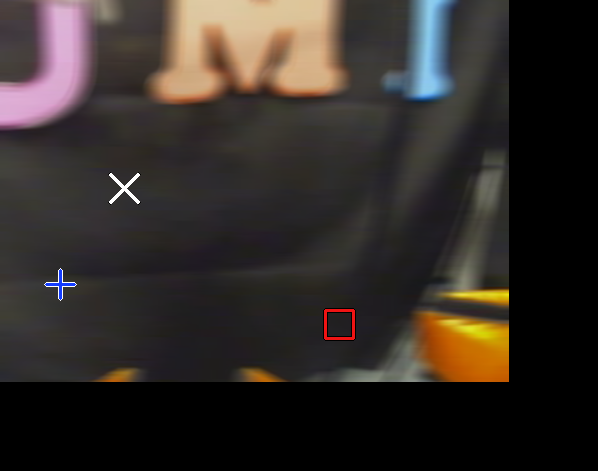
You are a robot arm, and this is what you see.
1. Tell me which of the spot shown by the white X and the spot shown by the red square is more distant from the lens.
the spot shown by the red square
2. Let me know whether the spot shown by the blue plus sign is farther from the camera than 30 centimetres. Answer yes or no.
yes
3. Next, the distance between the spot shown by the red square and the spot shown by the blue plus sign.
~59 centimetres
